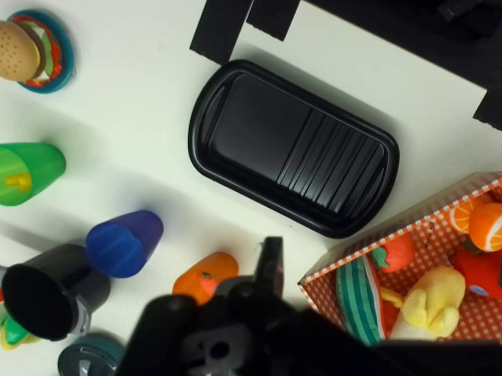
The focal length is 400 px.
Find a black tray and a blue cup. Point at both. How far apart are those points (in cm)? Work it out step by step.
Black tray: pixel (280, 144), depth ≈ 51.9 cm
Blue cup: pixel (123, 238), depth ≈ 50.7 cm
Difference in the image plane ≈ 22.9 cm
Depth difference = 51.9 − 50.7 = 1.2 cm
Total distance = √(difference in the image plane² + depth difference²) = √(22.9² + 1.2²) = 22.9 cm
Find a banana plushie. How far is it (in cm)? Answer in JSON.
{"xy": [429, 314], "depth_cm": 46.5}
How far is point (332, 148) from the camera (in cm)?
51.0
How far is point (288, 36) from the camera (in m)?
0.48
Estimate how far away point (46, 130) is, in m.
0.56
